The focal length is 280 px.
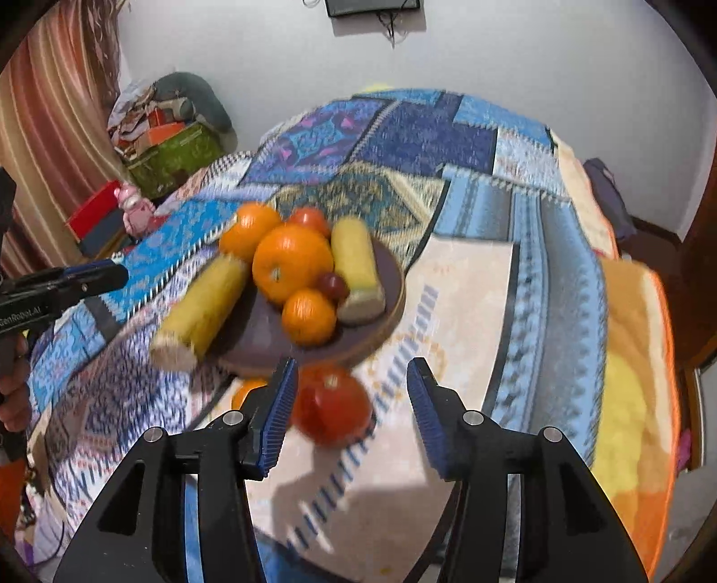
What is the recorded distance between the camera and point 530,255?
210mm

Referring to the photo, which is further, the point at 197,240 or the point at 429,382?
the point at 197,240

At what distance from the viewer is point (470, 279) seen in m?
0.215

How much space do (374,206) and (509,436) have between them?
0.291m

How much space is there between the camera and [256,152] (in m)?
0.459

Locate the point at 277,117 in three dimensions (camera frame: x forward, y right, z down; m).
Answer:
(1.244, -0.429, -0.942)

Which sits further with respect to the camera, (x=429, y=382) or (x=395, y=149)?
(x=395, y=149)

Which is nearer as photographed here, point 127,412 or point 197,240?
point 127,412

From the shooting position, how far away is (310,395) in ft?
0.450

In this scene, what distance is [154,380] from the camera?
0.576 feet

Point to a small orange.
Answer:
[245, 388]

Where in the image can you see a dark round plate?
[390, 287]

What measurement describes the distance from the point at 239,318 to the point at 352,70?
1.304m

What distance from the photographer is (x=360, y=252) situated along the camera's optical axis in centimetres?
21.8

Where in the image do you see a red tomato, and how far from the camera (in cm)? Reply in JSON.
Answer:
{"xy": [331, 406], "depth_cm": 13.3}

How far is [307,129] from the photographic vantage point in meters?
0.470

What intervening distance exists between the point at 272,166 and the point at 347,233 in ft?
0.988

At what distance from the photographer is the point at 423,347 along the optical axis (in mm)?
190

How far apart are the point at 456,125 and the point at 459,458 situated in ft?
1.616

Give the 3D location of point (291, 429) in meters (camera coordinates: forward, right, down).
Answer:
(0.158, -0.042, 0.088)
